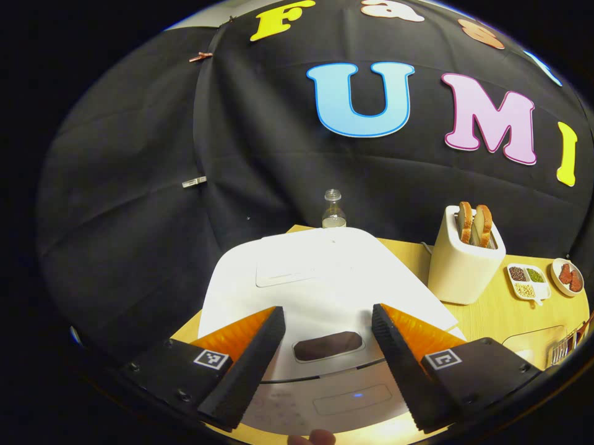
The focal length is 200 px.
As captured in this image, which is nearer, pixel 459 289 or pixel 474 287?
pixel 474 287

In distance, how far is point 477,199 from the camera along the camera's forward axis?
402 mm

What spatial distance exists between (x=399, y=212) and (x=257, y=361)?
1.931 feet

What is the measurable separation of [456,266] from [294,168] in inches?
21.84

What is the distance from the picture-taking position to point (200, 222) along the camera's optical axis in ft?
2.571

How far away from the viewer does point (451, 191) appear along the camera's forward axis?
438 mm

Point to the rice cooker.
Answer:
[325, 290]

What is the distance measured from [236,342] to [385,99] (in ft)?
2.054

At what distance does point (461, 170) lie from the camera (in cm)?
39.6

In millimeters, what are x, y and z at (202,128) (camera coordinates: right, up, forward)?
(-404, 428, 661)

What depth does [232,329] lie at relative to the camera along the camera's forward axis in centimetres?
11.0

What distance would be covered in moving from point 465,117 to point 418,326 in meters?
0.596

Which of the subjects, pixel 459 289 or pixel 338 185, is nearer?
pixel 459 289

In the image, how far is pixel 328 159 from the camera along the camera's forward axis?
57.0cm

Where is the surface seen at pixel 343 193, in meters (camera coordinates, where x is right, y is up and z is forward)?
(0.143, 0.103, 0.603)

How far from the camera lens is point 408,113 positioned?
15.68 inches

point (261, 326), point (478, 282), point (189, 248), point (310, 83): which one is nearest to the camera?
point (261, 326)

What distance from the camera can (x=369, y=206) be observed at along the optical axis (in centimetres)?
58.5
